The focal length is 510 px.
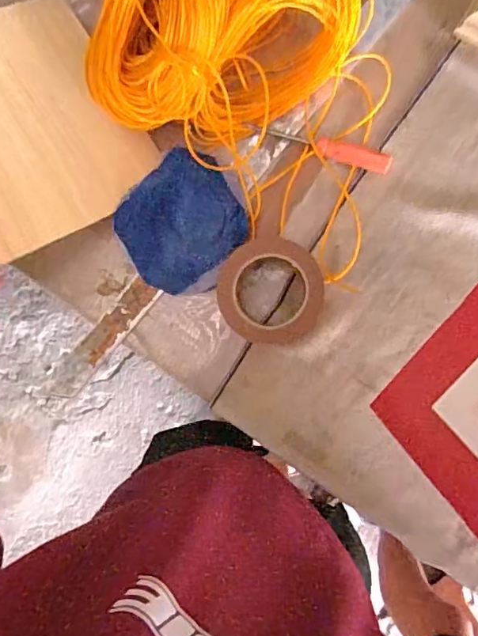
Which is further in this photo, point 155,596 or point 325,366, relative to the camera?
point 325,366

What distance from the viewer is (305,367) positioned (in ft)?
1.948

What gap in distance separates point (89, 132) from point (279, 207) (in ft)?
0.806

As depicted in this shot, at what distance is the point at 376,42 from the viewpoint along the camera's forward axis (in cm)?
59.1

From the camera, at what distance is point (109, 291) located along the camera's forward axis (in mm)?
617

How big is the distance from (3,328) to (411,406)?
1245 millimetres

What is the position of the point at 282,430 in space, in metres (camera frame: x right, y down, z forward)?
(0.051, 0.132, 0.603)

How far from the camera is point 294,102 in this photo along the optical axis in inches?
22.96

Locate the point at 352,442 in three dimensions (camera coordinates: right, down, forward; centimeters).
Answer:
(12.9, 14.1, 58.1)

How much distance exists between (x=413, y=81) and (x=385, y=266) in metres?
0.217

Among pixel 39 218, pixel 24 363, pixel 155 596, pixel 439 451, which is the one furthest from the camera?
pixel 24 363

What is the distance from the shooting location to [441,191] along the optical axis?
570mm

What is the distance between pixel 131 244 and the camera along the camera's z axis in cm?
60.1

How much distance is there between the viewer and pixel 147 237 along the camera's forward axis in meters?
0.598

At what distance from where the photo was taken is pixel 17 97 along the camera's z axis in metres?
0.611

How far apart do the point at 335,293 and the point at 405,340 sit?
9.4 cm

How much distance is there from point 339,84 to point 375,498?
1.553 feet

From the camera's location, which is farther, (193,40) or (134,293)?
(134,293)

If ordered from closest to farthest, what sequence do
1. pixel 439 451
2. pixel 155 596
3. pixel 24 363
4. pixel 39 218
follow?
pixel 155 596, pixel 439 451, pixel 39 218, pixel 24 363

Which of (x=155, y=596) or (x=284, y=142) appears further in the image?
(x=284, y=142)

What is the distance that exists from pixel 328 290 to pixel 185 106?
25.2 centimetres

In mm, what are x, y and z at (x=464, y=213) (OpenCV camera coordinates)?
(253, -117, 571)

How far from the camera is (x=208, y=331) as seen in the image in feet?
1.965
